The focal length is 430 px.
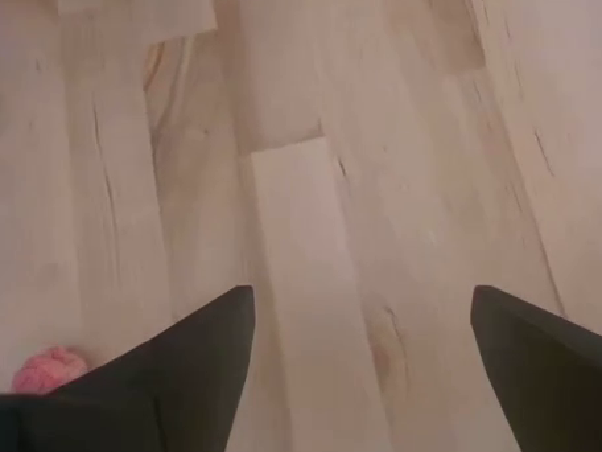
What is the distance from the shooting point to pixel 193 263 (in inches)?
8.73

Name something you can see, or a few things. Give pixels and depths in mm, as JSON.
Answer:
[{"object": "berry", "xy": [49, 373], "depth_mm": 200}]

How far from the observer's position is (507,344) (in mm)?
87

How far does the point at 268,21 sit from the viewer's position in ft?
0.805

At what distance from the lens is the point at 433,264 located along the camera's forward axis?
206 mm

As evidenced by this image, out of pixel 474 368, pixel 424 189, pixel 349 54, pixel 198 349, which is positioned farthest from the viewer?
pixel 349 54

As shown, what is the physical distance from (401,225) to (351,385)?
81 mm

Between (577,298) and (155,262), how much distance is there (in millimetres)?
209

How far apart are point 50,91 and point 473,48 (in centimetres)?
24.0

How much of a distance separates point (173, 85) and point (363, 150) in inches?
4.47

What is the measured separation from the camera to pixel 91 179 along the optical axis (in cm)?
24.0

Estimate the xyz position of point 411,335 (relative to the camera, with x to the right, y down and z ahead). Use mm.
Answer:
(53, 52, 200)

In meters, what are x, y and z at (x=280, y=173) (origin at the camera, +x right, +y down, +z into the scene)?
(-0.010, -0.027, 0.225)

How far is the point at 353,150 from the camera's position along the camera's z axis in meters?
0.223

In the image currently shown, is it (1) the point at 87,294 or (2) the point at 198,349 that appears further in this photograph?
(1) the point at 87,294

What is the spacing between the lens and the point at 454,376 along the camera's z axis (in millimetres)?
194

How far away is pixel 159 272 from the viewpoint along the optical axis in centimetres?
22.3

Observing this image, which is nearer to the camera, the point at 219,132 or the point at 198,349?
the point at 198,349
